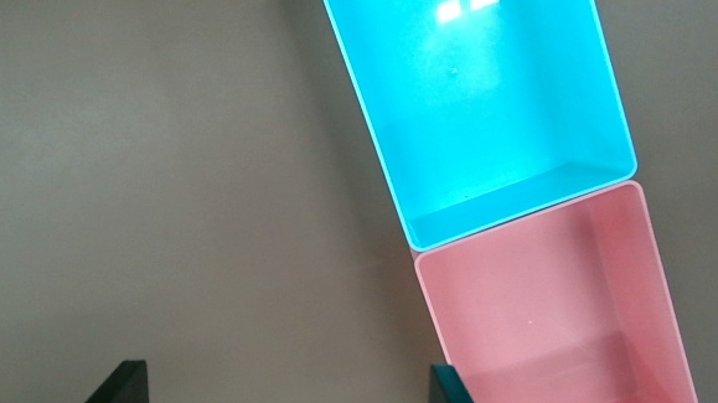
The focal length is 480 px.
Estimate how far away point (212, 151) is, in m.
0.576
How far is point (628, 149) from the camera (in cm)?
47.7
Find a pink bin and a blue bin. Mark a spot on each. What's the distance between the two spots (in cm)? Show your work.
Pink bin: pixel (551, 309), depth ≈ 60.7 cm
Blue bin: pixel (460, 0), depth ≈ 55.3 cm
Offset in the image plane ≈ 39.3 cm
Depth offset = 60.7 − 55.3 = 5.4 cm
Total distance = √(offset in the image plane² + depth offset²) = √(39.3² + 5.4²) = 39.7 cm
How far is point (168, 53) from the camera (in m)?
0.559
